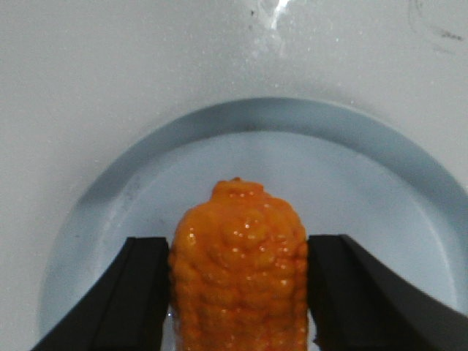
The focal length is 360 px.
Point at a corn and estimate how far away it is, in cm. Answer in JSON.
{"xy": [238, 257], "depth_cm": 9.9}
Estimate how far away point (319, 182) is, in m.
0.16
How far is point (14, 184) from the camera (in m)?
0.16
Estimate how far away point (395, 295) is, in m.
0.08
